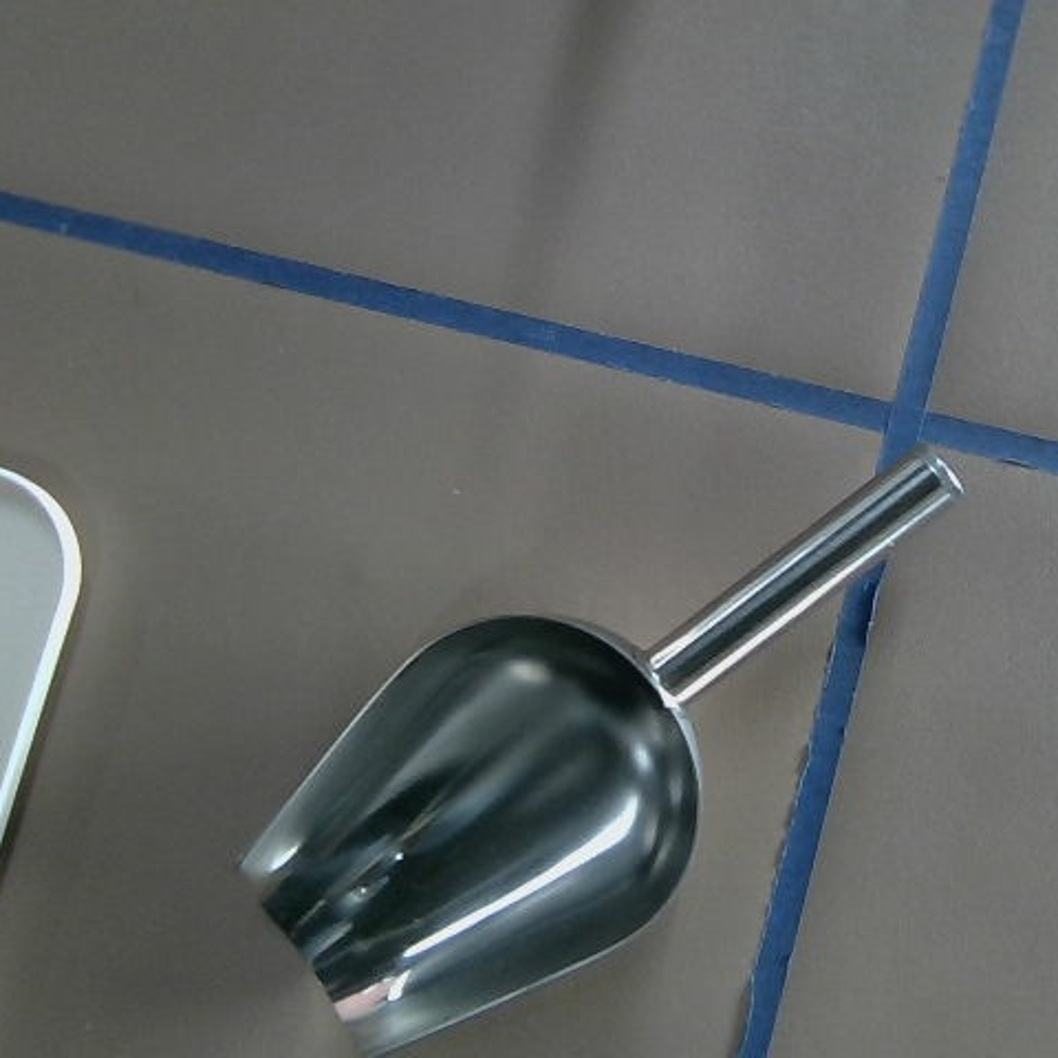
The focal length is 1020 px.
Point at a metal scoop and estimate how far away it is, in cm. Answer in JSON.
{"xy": [497, 821], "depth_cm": 29.0}
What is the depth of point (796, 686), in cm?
31.6
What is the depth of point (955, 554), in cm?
31.7
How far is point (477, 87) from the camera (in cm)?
34.0
